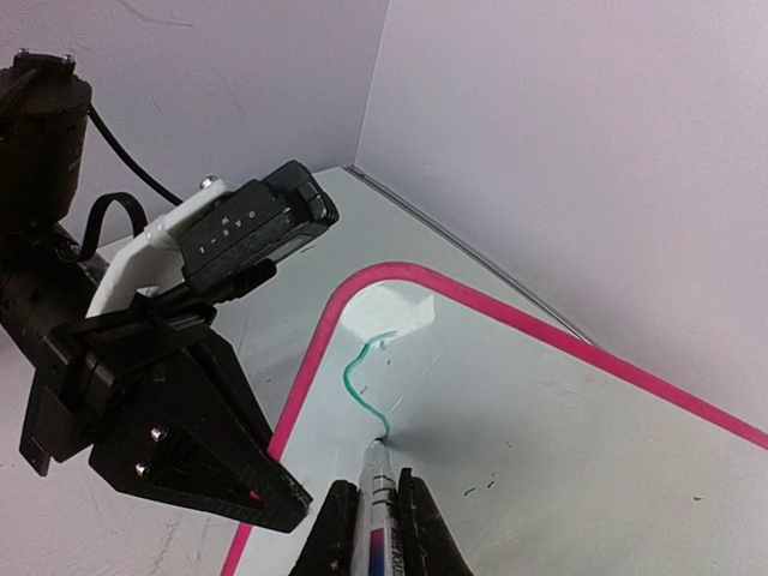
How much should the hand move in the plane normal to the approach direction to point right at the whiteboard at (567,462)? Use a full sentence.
To line the gripper up with the whiteboard at (567,462) in its own frame, it should move 65 millimetres to the right and 23 millimetres down.
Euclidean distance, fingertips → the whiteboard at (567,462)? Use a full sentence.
From the fingertips, the distance to the whiteboard at (567,462) comes to 73 millimetres.
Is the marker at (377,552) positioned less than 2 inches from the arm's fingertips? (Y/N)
Y
